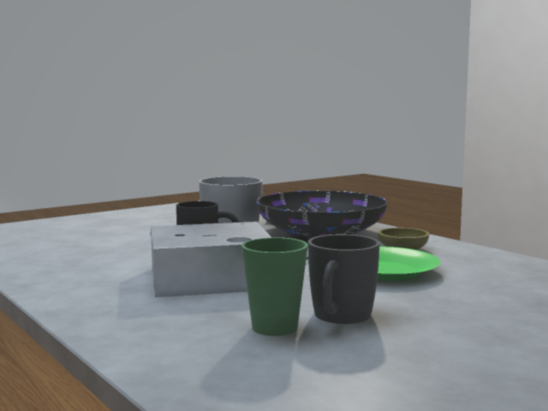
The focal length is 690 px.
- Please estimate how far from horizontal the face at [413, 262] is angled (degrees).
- 25 degrees
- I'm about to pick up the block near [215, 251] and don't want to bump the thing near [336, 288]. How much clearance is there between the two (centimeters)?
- 8.6 cm
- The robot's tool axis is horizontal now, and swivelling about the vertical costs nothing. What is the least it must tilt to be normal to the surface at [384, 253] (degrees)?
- 64 degrees
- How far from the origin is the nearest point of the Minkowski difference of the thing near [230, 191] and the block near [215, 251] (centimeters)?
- 23.5 cm
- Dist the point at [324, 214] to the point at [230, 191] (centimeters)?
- 21.6 cm
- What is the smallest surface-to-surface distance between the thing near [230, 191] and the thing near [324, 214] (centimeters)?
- 1.0 cm
